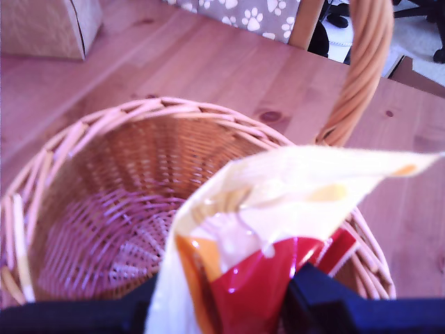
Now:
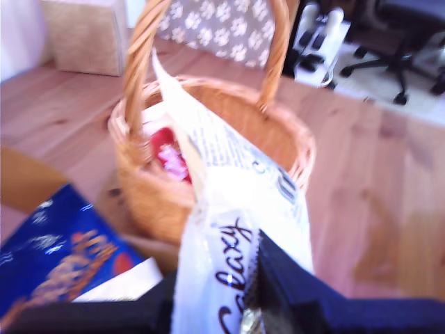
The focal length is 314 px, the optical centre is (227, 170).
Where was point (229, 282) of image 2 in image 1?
moved
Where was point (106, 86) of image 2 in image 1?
[64, 78]
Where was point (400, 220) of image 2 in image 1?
out of view
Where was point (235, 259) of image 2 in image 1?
moved
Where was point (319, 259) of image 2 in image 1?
out of view
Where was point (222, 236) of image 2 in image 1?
moved
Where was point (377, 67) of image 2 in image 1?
[414, 16]
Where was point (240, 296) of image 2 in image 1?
moved
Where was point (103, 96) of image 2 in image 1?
[57, 95]
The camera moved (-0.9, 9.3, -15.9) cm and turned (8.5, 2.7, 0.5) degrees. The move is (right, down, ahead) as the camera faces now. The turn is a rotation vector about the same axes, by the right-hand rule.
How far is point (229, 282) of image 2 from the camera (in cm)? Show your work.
Match in image 1: it moved, so can't triangulate
Depth ≈ 8.7 cm
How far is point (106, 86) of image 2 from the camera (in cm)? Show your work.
Match in image 1: (64, 78)
Lens distortion: small
With the camera's turn undone = (64, 78) rotated by (-8.5, -2.7, -0.5) degrees = (50, 127)
Parallax in x = 50 - 106 = -56 px
Pixels from centre = 50 - 227 = -177 px
Depth = (focal length · move right - pixels from centre · move ahead) / parallax = (314 · (-0.9) - (-177) · (-15.9)) / (-56) = (-282.6 - 2814.3) / (-56) = -3096.9 / (-56) = 55.3 cm
